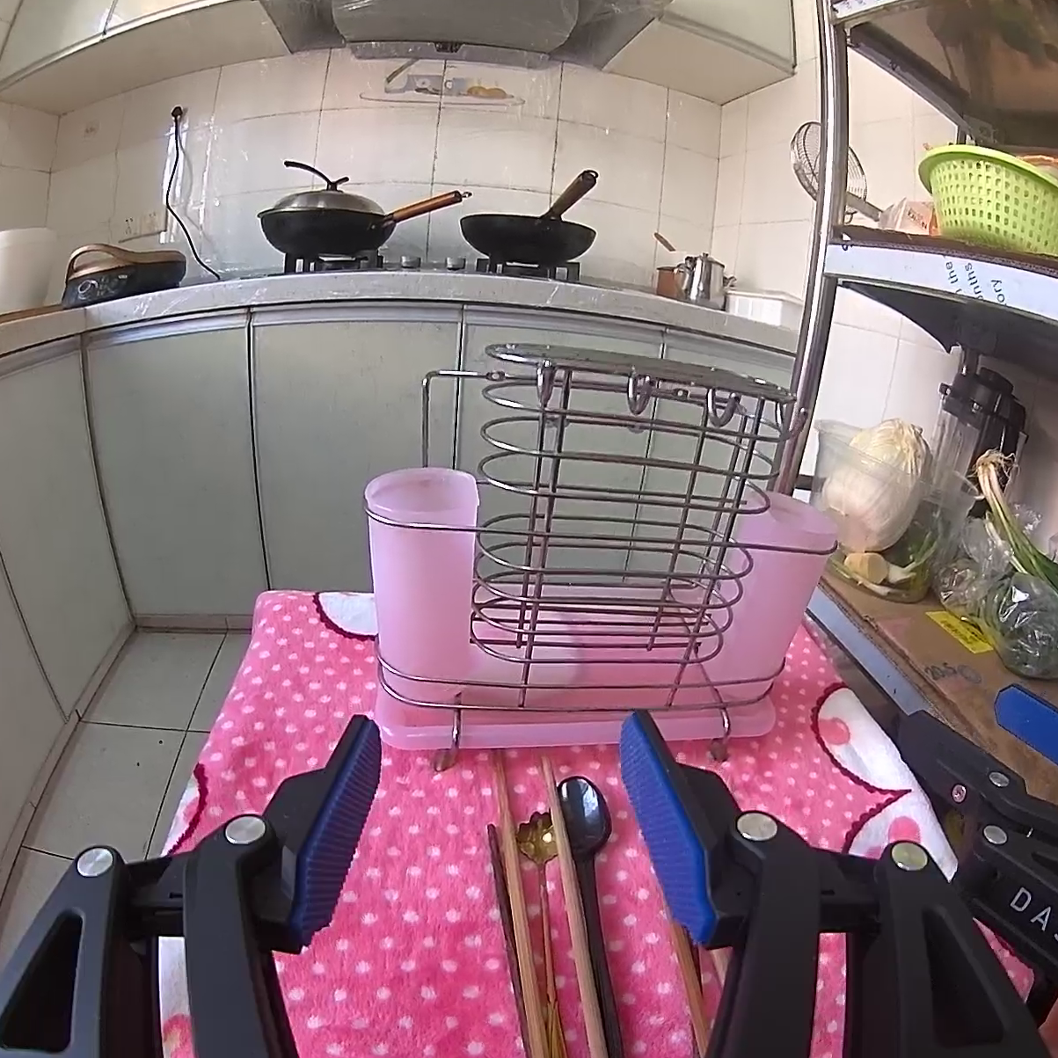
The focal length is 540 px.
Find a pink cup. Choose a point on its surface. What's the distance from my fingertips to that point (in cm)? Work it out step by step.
Where the fingertips would meet: pixel (502, 729), depth ≈ 13.1 cm
Pink cup: pixel (422, 514), depth ≈ 25.4 cm
Forward = object depth − fingertip depth = 25.4 − 13.1 = 12.3 cm
Right of the fingertips ≈ -3.8 cm
Down from the fingertips ≈ -7.0 cm
Straight-line distance = √(forward² + right² + down²) = √(12.3² + (-3.8)² + (-7.0)²) = 14.7 cm
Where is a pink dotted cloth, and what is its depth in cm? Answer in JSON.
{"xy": [403, 1014], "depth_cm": 18.8}
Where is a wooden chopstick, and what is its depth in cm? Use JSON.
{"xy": [598, 1049], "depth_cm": 17.0}
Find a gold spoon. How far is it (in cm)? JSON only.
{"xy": [535, 835], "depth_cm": 28.0}
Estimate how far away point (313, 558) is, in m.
1.089
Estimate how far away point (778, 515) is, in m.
0.290
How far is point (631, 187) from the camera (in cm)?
122.7
